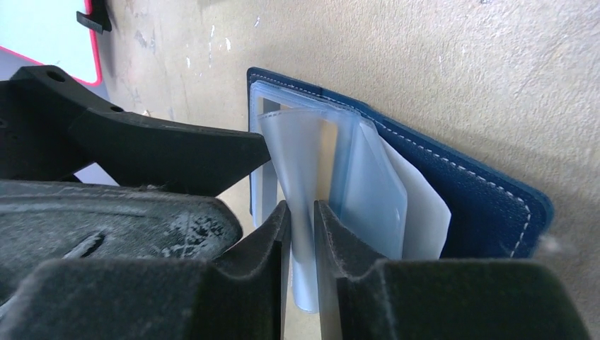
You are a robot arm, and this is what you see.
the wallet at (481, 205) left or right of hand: Right.
